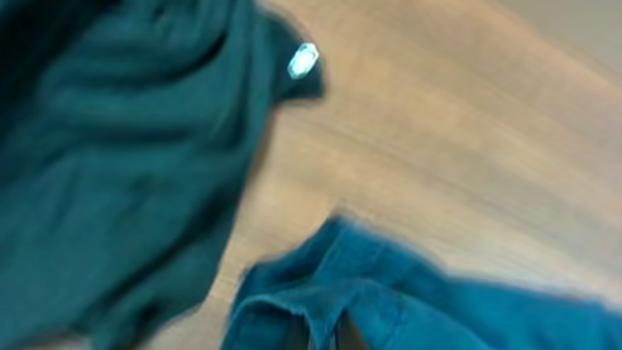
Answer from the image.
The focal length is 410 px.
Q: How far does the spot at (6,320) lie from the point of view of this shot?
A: 20.1 centimetres
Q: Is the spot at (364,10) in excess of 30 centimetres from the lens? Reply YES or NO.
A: YES
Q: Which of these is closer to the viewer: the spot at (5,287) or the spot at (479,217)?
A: the spot at (5,287)
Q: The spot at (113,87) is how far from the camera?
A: 22.6 centimetres
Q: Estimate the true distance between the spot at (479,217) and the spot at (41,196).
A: 31.7 centimetres
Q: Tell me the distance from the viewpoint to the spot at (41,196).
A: 22.4 centimetres
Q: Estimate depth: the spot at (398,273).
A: 30.9 centimetres
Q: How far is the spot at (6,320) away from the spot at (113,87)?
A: 12.7 centimetres
